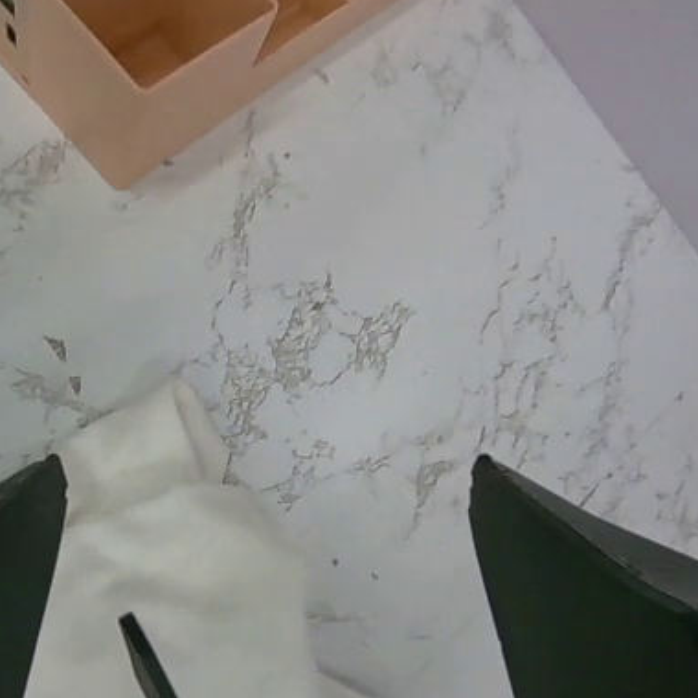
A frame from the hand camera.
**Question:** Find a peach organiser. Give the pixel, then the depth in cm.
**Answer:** (169,46), 38 cm

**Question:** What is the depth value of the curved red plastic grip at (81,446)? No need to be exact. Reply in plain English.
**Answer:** No curved red plastic grip in view, so I can't say.

